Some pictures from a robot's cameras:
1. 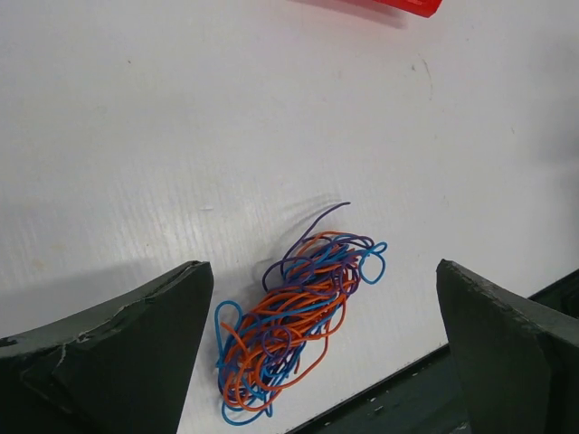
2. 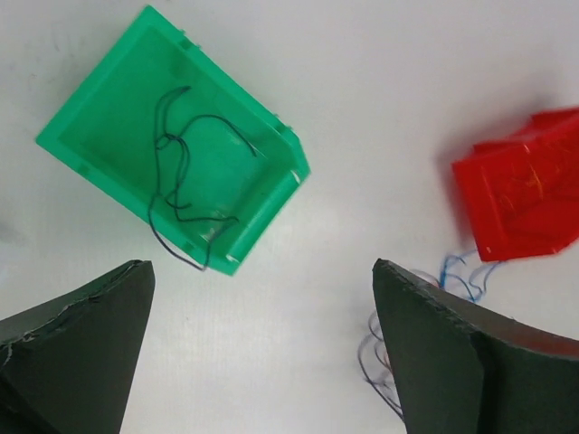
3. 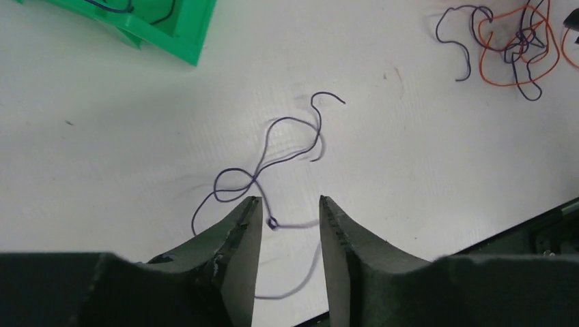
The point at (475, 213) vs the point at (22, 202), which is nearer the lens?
It's the point at (22, 202).
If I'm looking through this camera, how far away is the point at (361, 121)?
About 12.6 inches.
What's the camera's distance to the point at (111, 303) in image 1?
Around 4.0 inches.
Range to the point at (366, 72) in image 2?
I'd estimate 16.0 inches.
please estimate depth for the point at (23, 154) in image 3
Roughly 10.1 inches.
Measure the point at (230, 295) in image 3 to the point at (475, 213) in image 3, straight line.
15.1 inches or so.
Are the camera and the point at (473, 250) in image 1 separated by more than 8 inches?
Yes
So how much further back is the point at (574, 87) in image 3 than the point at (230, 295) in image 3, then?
Just about 11.7 inches.
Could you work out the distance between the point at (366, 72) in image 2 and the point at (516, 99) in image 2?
It comes to 7.7 inches.
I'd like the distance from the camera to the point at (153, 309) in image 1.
Maybe 4.1 inches.
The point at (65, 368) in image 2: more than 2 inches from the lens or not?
Yes
